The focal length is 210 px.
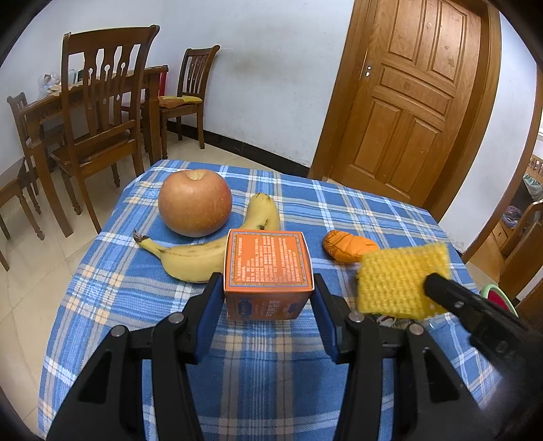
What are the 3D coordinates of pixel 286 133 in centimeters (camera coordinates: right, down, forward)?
(12.3, -63.6, 135.5)

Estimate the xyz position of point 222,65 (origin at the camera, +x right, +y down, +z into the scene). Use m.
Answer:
(-0.366, -1.239, 1.251)

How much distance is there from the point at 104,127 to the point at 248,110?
1.081m

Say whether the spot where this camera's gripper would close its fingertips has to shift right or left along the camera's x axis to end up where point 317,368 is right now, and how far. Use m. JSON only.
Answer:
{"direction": "right", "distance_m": 0.036}

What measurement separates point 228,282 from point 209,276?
0.057 meters

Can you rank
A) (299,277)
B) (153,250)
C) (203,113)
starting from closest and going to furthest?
(299,277) → (153,250) → (203,113)

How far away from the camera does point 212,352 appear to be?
0.405 ft

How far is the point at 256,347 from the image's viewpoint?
13.3 cm

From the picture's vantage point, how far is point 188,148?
5.361 ft

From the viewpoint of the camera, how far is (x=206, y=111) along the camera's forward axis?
61.16 inches

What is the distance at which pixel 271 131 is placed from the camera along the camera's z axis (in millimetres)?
1406

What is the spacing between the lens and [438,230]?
32.3 centimetres

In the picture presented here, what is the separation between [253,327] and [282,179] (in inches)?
9.15

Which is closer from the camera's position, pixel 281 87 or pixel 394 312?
pixel 394 312

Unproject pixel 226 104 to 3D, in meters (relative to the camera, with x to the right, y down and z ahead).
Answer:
(-0.341, -0.958, 1.443)

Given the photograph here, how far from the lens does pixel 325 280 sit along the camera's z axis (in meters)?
0.194

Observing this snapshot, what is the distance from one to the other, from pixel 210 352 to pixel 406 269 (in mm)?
167

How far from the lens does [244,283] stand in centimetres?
10.2

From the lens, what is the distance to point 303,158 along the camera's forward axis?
55.00 inches

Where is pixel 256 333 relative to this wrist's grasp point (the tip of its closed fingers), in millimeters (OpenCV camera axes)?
(-10, 48, 11)

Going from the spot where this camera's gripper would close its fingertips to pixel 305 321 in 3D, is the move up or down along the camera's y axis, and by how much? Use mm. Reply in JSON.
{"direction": "down", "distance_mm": 45}

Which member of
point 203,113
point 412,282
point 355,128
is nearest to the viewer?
point 412,282

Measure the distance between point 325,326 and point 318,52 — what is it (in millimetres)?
1415

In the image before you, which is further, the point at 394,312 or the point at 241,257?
the point at 394,312

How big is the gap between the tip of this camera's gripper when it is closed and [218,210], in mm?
83

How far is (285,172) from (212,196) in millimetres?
1395

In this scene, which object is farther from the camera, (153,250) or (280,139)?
(280,139)
